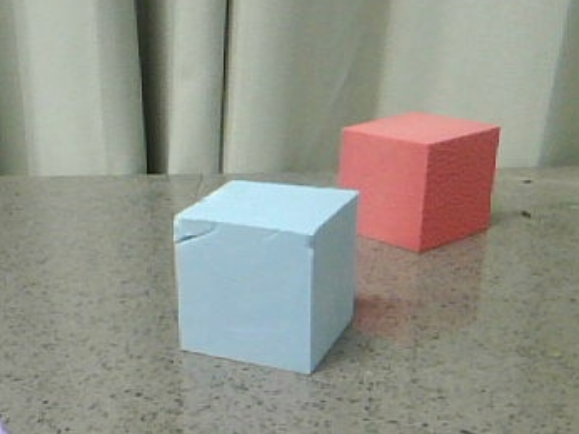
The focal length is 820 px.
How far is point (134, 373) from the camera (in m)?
0.34
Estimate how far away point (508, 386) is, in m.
0.32
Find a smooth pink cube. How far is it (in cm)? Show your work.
Position in the image: (422, 167)
Edges: (340, 173), (491, 190)
Apparent size = √((491 − 340)² + (190 − 173)²) = 152 px
Physical size ≈ 8.3 cm
Distance from the camera = focal length × physical size / apparent size = 820 × 8.3 / 152 = 44.8 cm
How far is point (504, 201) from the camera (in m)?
0.53
